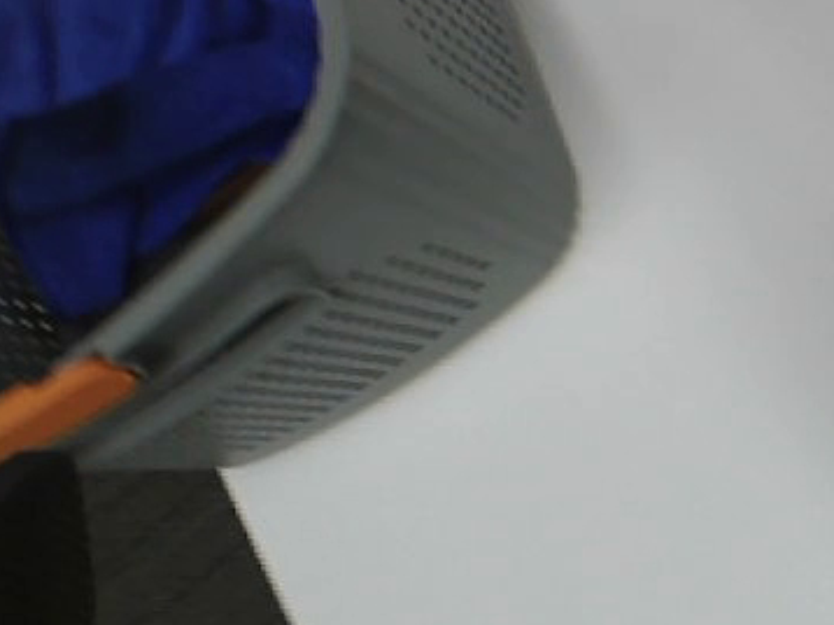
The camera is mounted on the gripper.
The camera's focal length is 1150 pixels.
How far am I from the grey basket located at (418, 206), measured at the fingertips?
0.26 meters.
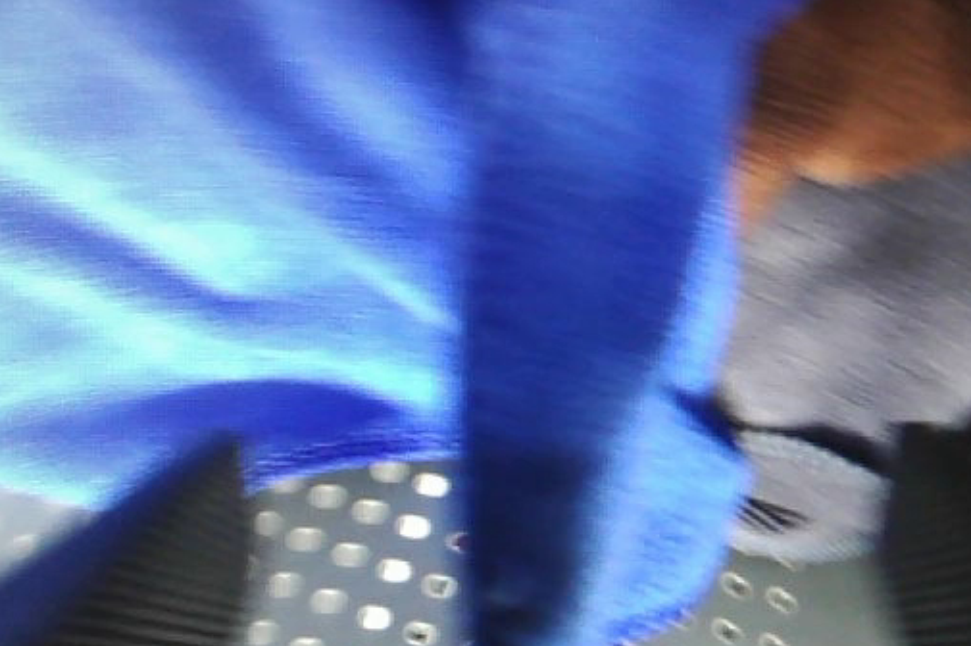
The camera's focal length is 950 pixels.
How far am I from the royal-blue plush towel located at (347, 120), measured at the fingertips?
0.07 meters.
